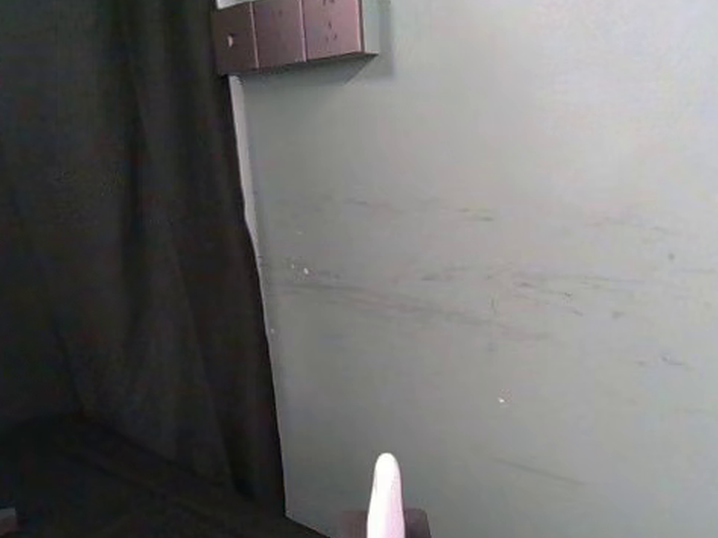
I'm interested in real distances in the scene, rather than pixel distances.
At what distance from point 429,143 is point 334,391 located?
16.83 inches

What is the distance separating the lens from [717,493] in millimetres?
651

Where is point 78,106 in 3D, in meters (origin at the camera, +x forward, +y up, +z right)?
(0.819, 0.223, -0.386)

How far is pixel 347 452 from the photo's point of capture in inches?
38.21

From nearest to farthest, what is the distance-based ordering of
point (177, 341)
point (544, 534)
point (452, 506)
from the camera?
point (544, 534)
point (452, 506)
point (177, 341)

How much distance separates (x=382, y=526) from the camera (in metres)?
0.14

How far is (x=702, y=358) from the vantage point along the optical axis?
2.072ft

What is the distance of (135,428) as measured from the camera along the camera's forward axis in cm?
95.7

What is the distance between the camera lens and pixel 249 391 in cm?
99.3

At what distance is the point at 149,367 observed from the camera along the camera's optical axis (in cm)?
95.2

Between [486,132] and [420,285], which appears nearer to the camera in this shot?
[486,132]

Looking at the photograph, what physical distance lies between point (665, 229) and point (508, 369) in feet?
0.83

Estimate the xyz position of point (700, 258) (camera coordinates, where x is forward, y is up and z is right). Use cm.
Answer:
(61.4, 1.0, 34.7)

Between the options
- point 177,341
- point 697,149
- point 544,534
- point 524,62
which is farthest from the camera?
point 177,341

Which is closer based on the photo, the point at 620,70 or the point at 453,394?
the point at 620,70

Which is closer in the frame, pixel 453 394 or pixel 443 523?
pixel 453 394

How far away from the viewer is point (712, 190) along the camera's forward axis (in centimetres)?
59.4

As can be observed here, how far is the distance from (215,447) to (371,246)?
46.8 centimetres

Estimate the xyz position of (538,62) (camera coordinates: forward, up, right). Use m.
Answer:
(0.665, 0.223, 0.194)

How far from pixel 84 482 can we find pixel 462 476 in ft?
1.66

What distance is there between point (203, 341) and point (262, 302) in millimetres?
118

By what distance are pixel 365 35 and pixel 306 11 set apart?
0.09m

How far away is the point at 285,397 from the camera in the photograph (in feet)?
3.38
